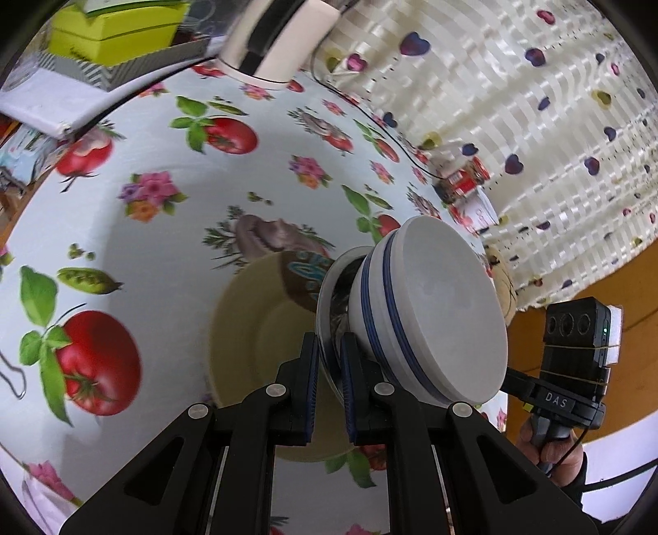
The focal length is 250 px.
is the point at (137, 266) nearer to camera compared to the point at (367, 330)
(Y/N) N.
is the point at (269, 408) nearer to camera compared to the point at (174, 403)
(Y/N) Y.
is the point at (492, 318) nearer to camera compared to the point at (521, 321)
(Y/N) Y.
In this picture, how far from the camera is the point at (527, 163)? 49.9 centimeters.
what is distance between the point at (492, 318) and the point at (269, 408) 14.5 centimeters.
Next, the distance between the point at (174, 403) and the point at (527, 163). 86.5 centimeters.
